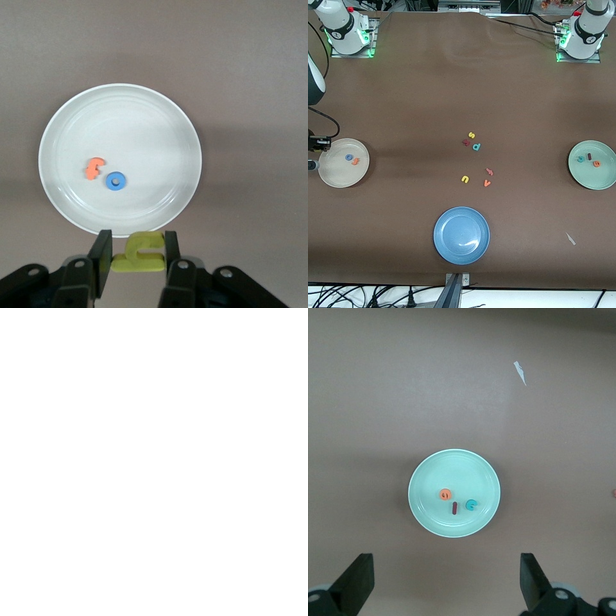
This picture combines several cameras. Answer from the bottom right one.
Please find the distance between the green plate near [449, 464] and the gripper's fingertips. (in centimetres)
38.4 cm.
